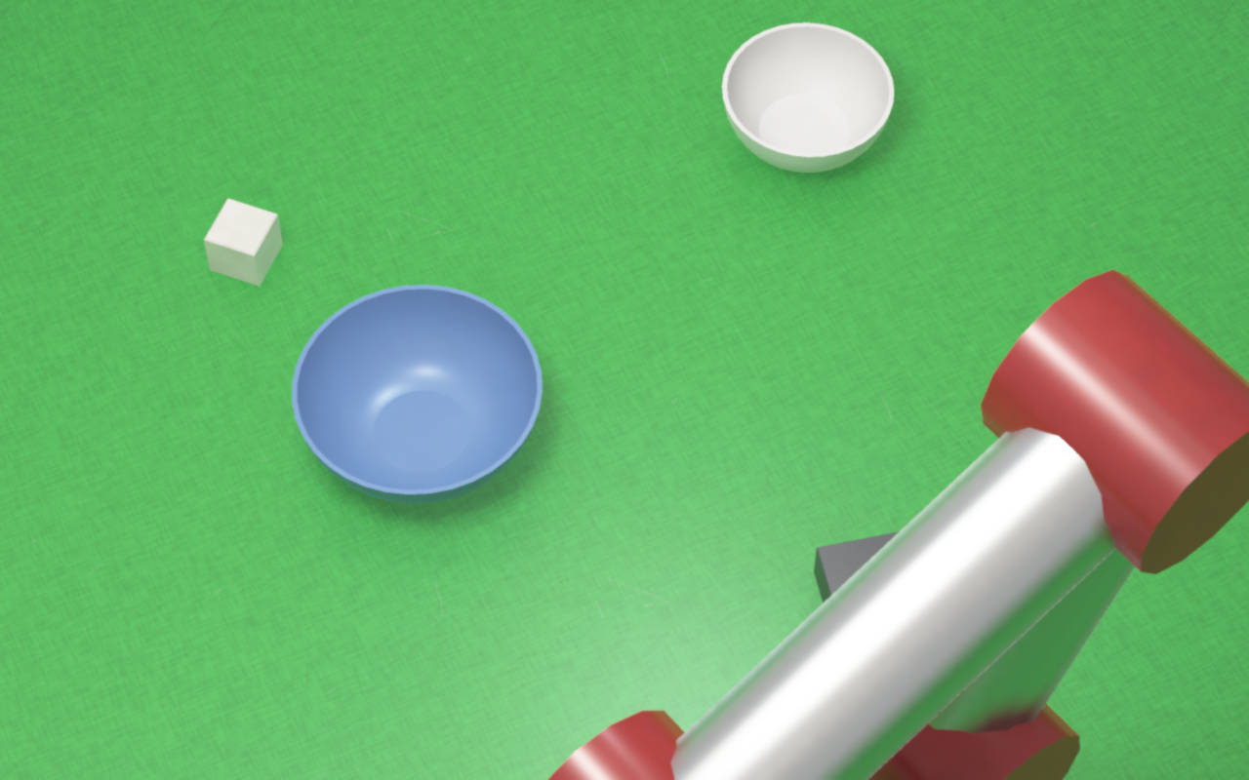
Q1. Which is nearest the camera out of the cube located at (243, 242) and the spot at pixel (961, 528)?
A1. The nearer one is the spot at pixel (961, 528).

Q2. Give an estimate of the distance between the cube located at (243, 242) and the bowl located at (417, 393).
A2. About 0.15 m.

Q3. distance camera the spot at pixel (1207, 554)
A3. About 1.72 m.

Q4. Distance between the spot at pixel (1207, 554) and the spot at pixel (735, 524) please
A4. About 0.28 m apart.

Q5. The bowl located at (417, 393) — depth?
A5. It's roughly 1.77 m from the lens.

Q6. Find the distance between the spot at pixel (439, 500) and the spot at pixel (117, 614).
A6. Around 0.20 m, point to point.

